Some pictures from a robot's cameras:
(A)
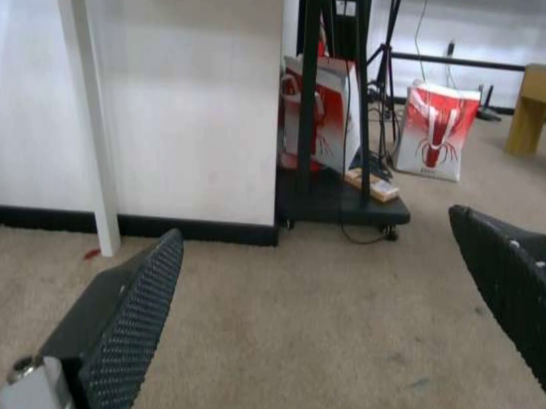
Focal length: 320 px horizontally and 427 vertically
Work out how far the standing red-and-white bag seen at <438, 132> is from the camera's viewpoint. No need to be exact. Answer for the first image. about 134 centimetres
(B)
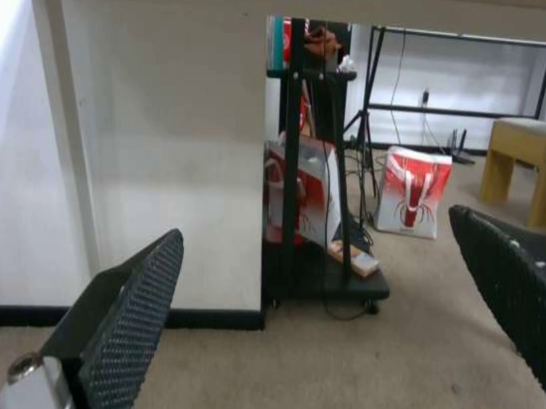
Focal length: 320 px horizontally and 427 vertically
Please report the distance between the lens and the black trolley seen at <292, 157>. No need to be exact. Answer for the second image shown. about 95 centimetres
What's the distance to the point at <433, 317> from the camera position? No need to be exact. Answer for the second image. about 104 centimetres
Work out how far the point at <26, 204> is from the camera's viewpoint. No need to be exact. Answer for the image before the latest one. about 92 centimetres
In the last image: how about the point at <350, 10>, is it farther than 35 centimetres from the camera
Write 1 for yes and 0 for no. 1
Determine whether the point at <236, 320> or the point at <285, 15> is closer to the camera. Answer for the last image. the point at <285, 15>
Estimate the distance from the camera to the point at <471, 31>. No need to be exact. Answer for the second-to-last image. about 262 centimetres
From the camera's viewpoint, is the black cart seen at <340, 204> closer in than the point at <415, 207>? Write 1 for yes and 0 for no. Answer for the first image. 1
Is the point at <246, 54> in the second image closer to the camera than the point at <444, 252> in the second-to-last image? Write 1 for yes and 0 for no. 1
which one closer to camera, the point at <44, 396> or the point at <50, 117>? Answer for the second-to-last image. the point at <44, 396>
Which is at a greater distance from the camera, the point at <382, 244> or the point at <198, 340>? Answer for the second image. the point at <382, 244>
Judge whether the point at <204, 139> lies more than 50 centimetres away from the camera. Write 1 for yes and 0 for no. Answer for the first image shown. 1
